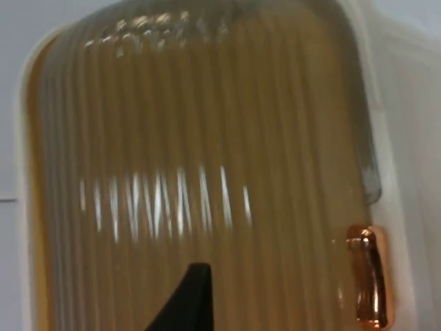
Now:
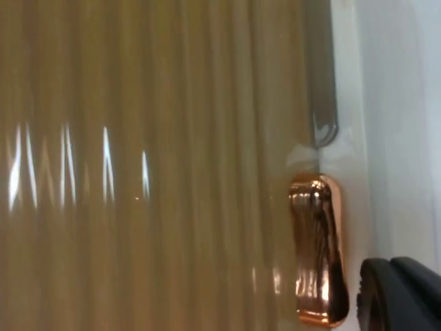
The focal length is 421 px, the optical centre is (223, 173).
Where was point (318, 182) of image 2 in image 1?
[366, 230]
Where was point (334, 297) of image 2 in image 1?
[382, 309]
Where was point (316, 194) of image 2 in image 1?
[366, 239]
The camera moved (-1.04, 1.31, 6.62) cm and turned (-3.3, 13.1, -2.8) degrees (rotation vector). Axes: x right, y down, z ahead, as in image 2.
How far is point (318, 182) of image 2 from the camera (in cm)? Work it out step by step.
Same point in image 1: (366, 230)
Lens distortion: small
With the camera's turn undone = (366, 230) rotated by (3.3, -13.1, 2.8) degrees = (262, 208)
Disparity in x = 262 - 318 = -56 px
Pixels from centre = 262 - 223 = 39 px
Depth = (focal length × move right - pixels from centre × move ahead) / disparity = (421 × (-1.04) - 39 × 6.62) / (-56) = (-437.84 - 258.18) / (-56) = -696.02 / (-56) = 12.4 cm
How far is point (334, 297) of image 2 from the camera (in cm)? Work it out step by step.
Same point in image 1: (382, 309)
Lens distortion: small
With the camera's turn undone = (382, 309) rotated by (3.3, -13.1, 2.8) degrees = (272, 281)
Disparity in x = 272 - 334 = -62 px
Pixels from centre = 272 - 223 = 49 px
Depth = (focal length × move right - pixels from centre × move ahead) / disparity = (421 × (-1.04) - 49 × 6.62) / (-62) = (-437.84 - 324.38) / (-62) = -762.22 / (-62) = 12.3 cm
